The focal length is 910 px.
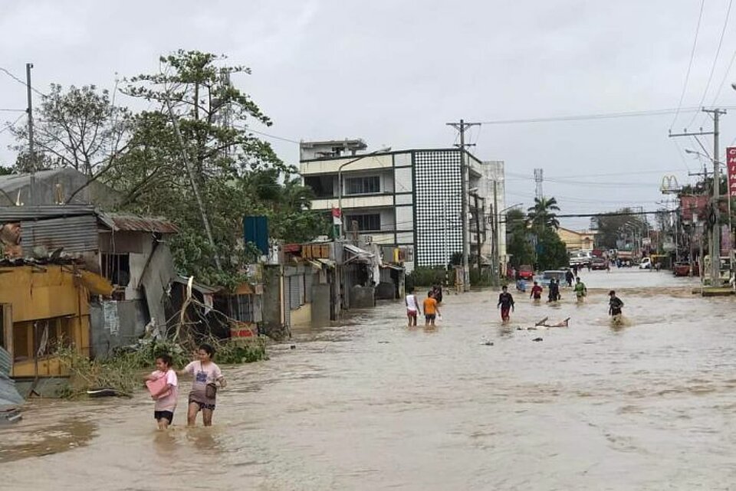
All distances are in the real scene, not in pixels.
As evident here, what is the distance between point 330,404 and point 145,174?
13610mm

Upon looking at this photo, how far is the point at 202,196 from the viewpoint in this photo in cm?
2777

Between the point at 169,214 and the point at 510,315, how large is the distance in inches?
698

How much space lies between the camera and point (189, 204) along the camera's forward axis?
27391 mm

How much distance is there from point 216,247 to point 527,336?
10.4 m

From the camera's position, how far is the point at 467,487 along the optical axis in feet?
30.6

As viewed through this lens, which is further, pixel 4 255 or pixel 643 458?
pixel 4 255

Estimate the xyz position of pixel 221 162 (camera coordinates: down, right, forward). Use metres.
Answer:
(-2.74, -4.82, 29.88)

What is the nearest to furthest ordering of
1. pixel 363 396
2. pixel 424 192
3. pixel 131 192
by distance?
1. pixel 363 396
2. pixel 131 192
3. pixel 424 192

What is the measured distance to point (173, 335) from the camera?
74.8ft

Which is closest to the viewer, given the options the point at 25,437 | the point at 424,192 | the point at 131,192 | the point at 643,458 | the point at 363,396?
the point at 643,458

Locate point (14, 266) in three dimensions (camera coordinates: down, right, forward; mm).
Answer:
(405, -6656, 17172)

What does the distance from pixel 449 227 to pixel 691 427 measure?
65.0 m

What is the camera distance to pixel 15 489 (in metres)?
9.45

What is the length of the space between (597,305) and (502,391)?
28.8 metres

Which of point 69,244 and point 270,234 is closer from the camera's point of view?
point 69,244

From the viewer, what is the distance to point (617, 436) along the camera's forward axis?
11883 mm

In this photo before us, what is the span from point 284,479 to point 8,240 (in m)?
11.8

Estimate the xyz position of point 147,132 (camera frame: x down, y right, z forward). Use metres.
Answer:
(-3.39, -6.62, 27.36)

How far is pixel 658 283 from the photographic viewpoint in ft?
229

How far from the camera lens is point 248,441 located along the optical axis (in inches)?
485

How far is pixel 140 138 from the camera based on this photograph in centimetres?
2723

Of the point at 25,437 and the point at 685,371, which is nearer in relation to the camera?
the point at 25,437
